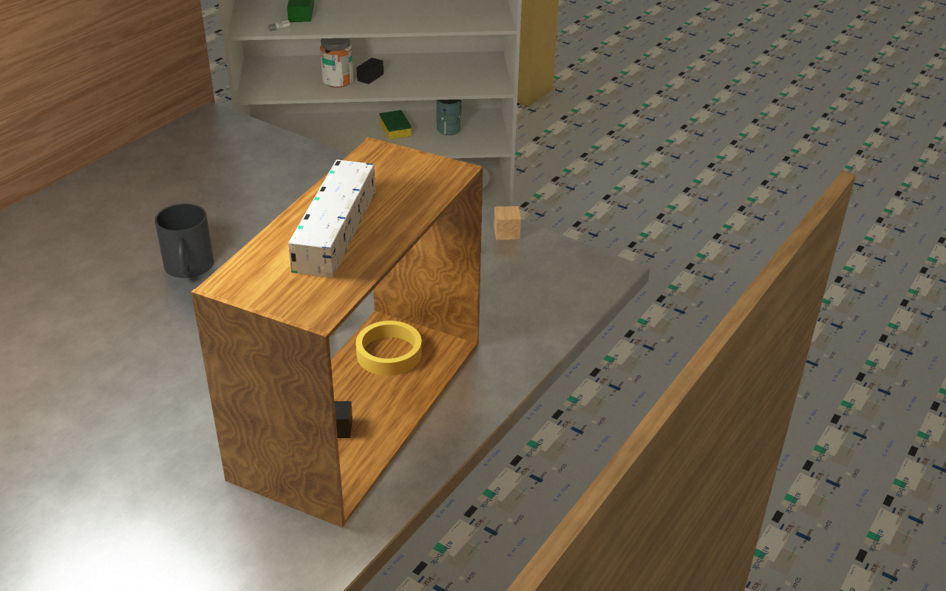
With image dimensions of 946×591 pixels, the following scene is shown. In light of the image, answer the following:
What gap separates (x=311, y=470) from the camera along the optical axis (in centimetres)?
127.5

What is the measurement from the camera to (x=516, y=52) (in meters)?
2.510

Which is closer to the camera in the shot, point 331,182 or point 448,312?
point 331,182

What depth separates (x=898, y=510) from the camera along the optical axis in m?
2.212

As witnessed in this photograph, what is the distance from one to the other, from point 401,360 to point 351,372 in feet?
0.247

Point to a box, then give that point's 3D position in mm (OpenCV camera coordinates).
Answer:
(332, 219), at (-160, -86, 1230)

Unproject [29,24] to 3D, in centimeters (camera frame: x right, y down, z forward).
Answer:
(-72.3, -44.2, 176.9)

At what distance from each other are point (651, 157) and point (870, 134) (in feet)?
2.432

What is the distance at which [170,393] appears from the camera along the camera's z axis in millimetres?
1498

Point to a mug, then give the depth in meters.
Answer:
[184, 244], 1.671 meters

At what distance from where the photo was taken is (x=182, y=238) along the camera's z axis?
5.442 feet

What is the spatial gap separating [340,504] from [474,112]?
1722 mm

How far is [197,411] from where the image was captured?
4.822 feet

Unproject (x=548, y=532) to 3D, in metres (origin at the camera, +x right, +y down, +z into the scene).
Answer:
(0.149, 0.470, 2.152)

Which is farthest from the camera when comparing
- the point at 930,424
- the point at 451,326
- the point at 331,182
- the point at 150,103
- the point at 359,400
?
the point at 930,424

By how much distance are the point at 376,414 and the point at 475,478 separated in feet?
2.763

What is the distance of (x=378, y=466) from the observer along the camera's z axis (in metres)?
1.387

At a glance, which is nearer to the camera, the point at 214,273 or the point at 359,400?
the point at 214,273

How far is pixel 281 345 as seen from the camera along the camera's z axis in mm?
1170
